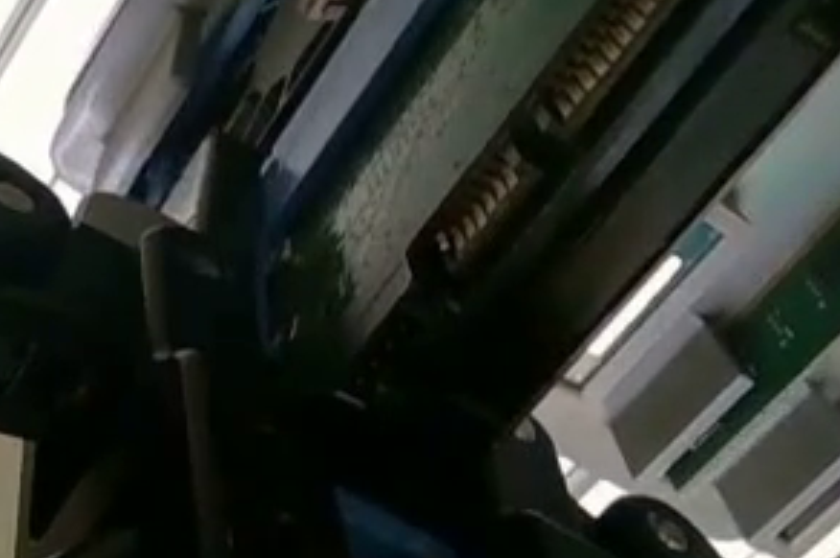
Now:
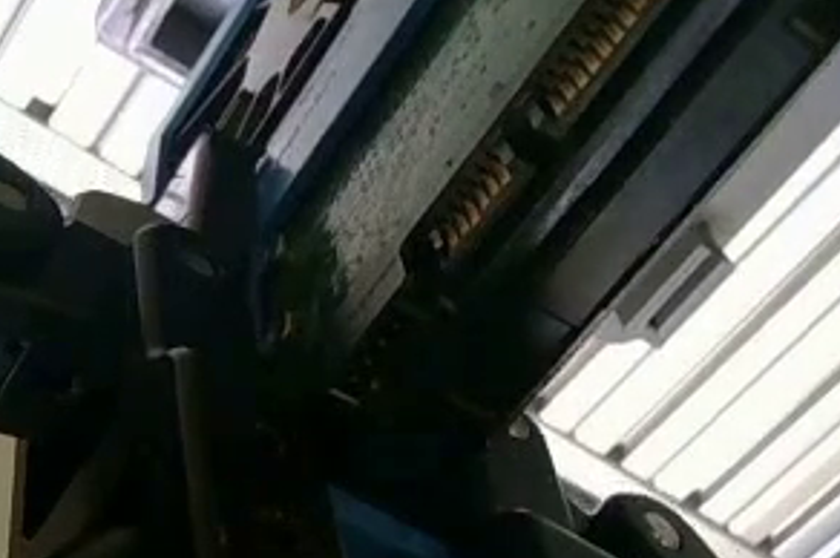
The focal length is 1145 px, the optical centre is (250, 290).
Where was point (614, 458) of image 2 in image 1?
out of view
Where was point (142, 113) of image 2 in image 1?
hidden
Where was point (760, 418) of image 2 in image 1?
out of view
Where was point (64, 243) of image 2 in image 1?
on the gripper
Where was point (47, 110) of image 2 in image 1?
out of view
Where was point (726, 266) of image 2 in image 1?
out of view
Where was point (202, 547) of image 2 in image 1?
on the gripper
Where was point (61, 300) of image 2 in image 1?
on the gripper
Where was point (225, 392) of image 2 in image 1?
on the gripper
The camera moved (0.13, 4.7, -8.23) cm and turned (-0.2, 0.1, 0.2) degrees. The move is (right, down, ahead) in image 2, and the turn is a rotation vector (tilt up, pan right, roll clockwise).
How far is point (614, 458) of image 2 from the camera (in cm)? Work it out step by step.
Same point in image 1: out of view, so can't triangulate
Depth ≈ 41.6 cm
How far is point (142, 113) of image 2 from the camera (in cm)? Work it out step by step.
Same point in image 1: hidden, so can't triangulate
Depth ≈ 35.2 cm
